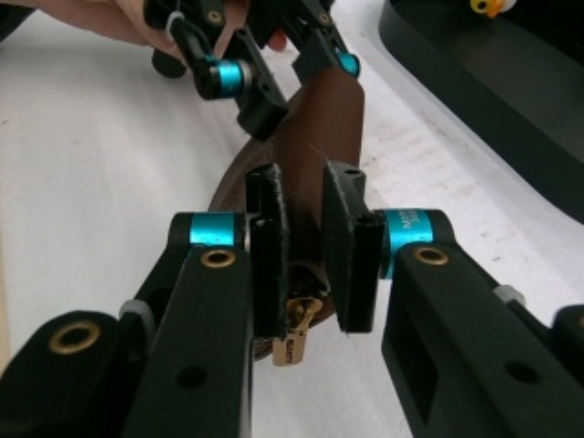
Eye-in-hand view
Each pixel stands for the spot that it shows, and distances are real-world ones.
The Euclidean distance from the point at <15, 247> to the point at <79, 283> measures forty-two millimetres.
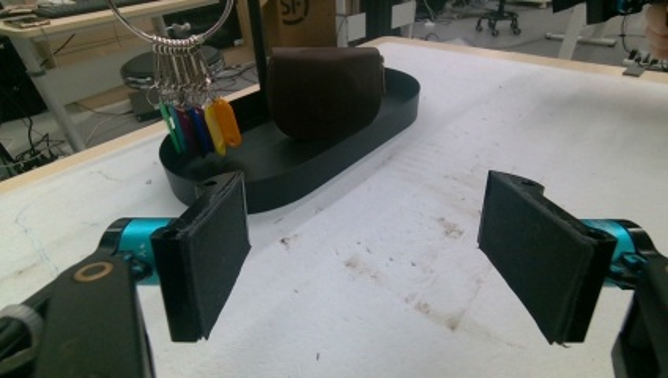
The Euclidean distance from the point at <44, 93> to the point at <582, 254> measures one thousand eight hundred twenty-seven millimetres.
